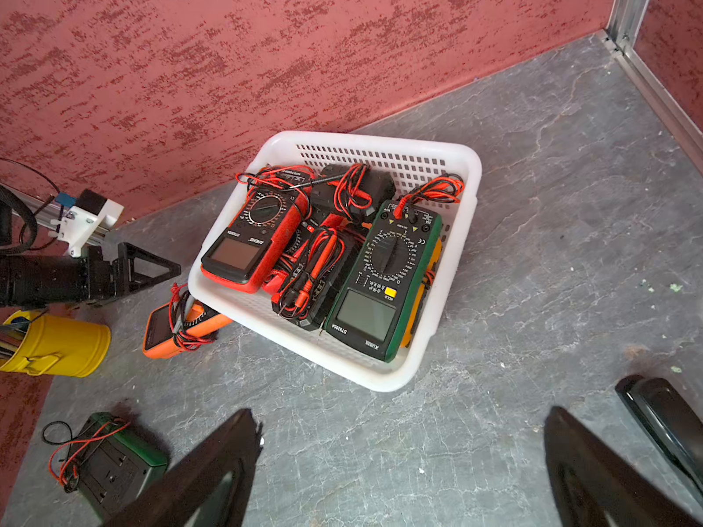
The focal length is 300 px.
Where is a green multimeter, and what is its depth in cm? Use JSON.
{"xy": [375, 304], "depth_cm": 32.9}
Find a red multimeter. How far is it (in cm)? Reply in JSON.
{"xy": [244, 253], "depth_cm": 38.0}
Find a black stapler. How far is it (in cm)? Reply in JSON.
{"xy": [657, 405], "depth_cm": 24.6}
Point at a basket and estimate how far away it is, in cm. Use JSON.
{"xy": [414, 160], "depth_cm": 38.1}
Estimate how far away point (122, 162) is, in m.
0.600
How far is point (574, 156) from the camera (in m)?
0.405
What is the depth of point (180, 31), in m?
0.426
